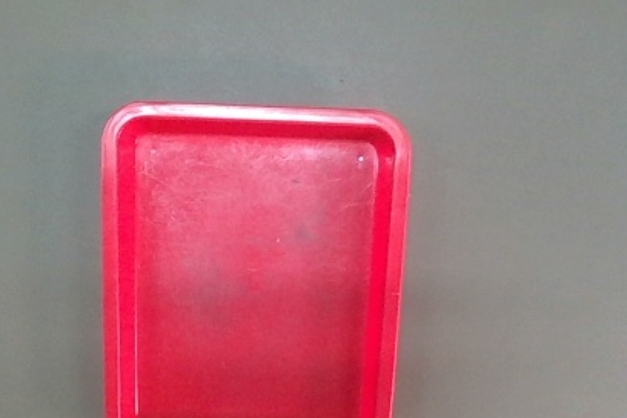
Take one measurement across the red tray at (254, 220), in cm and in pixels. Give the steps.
True span ~ 26.3 cm
Edges: (103, 283), (400, 293)
Span in pixels = sqrt((400 - 103)**2 + (293 - 283)**2) = 297 px
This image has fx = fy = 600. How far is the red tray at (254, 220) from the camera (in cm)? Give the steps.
Depth = focal length * true span / span in pixels = 600 * 26.3 / 297 = 53.1 cm
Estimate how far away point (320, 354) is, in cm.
56.6
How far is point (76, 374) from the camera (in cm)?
57.2
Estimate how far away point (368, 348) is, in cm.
56.2
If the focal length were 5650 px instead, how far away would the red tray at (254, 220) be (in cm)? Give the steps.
Depth = focal length * true span / span in pixels = 5650 * 26.3 / 297 = 500.3 cm
